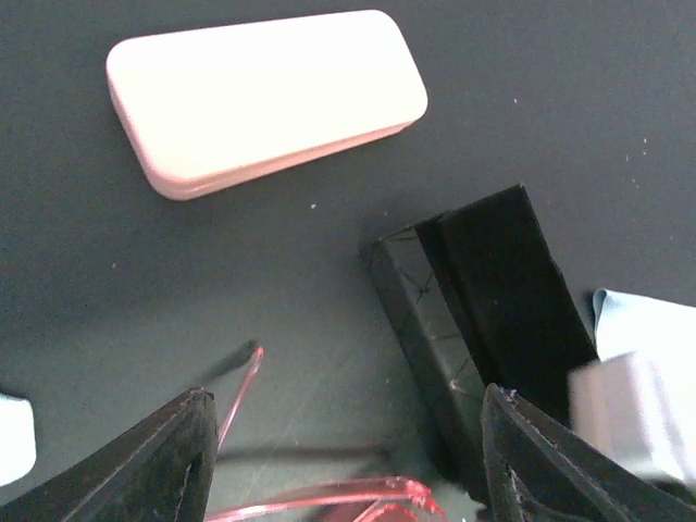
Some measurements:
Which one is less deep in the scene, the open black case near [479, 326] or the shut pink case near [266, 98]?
the shut pink case
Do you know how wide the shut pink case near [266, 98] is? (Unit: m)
0.07 m
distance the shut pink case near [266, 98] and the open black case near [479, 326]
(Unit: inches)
7 in
